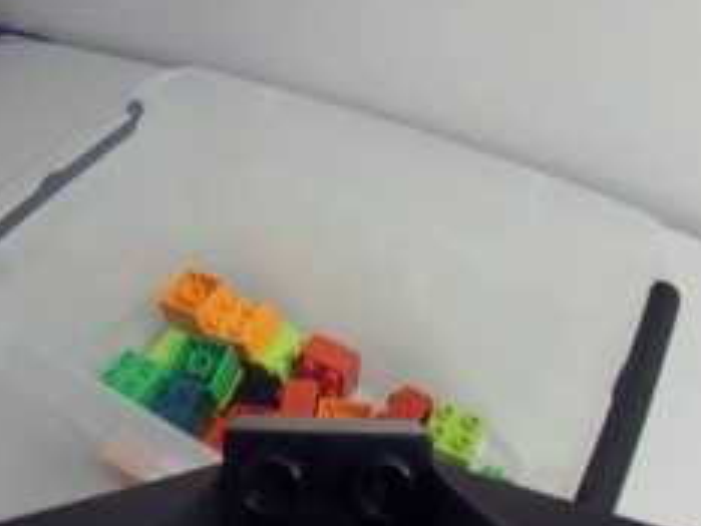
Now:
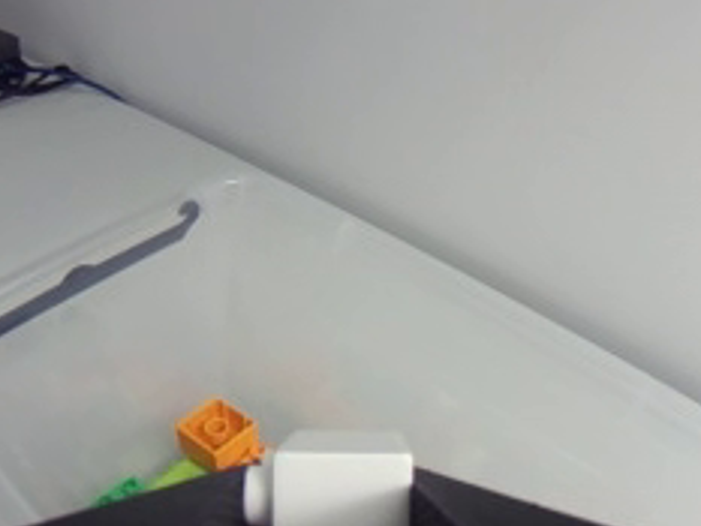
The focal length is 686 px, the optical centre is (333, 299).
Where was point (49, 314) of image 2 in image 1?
[33, 217]
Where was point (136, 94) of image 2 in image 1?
[64, 33]
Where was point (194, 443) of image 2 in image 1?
[176, 309]
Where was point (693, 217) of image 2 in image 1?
[590, 46]
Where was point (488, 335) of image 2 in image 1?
[404, 158]
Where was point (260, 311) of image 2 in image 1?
[212, 184]
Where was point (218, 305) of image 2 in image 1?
[175, 186]
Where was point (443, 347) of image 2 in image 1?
[369, 177]
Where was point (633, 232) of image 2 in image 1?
[538, 68]
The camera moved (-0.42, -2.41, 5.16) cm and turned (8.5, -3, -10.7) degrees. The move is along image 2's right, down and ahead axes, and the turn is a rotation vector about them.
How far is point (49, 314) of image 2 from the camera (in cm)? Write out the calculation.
Match in image 1: (33, 217)
Lens distortion: too large to triangulate
Depth by eye: about 26.5 cm
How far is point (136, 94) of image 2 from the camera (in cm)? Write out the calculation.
Match in image 1: (64, 33)
Lens distortion: too large to triangulate
Depth by eye: about 78.7 cm
